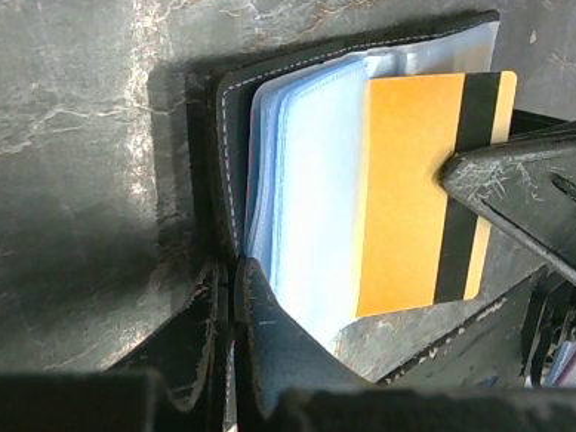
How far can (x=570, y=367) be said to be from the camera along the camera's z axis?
0.522 metres

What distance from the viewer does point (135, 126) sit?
12.2cm

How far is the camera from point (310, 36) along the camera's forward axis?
157 mm

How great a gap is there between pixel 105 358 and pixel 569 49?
0.980ft

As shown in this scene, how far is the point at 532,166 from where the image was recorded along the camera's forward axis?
7.66 inches

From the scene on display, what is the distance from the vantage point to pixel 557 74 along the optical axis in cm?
32.1

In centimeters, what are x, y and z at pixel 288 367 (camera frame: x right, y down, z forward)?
(0.0, 2.1, 8.2)

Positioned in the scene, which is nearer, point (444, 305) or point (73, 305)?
point (73, 305)

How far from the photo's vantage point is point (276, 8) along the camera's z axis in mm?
143

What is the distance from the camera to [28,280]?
0.113 metres

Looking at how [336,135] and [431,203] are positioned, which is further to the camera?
[431,203]

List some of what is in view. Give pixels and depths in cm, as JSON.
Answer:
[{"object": "orange-gold credit card", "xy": [409, 191], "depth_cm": 19.3}]

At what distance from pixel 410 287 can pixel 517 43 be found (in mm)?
133

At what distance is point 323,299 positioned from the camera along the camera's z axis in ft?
0.597

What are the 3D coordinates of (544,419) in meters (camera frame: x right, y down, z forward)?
(0.014, 0.011, 0.034)

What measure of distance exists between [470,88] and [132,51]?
0.115m

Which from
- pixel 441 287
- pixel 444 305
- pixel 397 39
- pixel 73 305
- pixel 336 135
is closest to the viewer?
pixel 73 305

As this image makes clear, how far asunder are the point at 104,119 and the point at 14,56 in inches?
0.89
